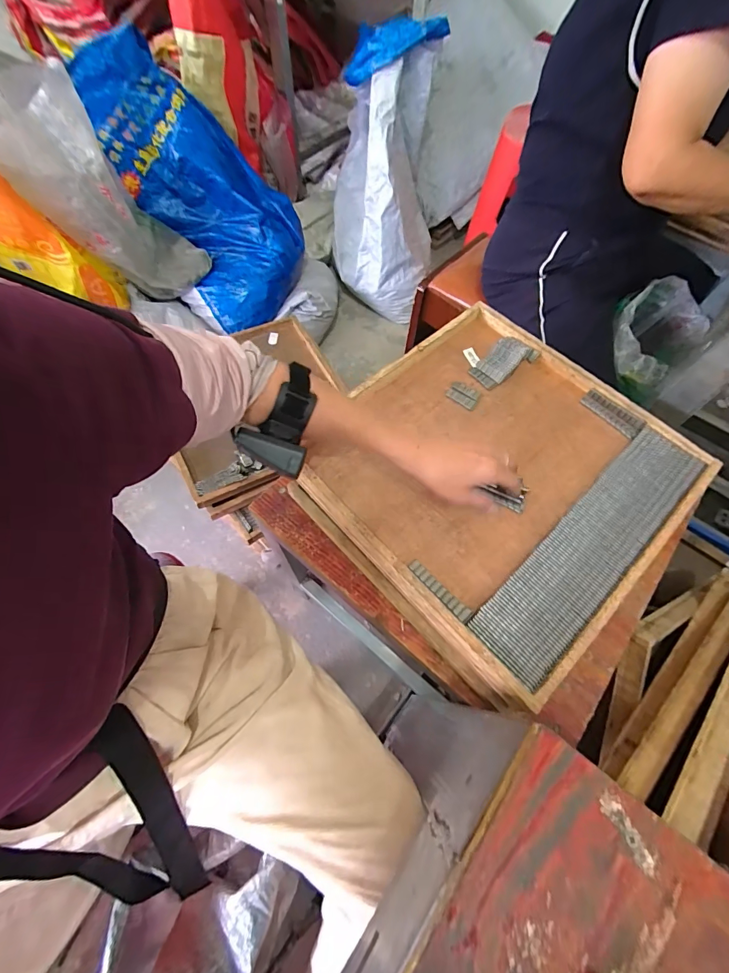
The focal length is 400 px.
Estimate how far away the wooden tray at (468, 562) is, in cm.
51.9
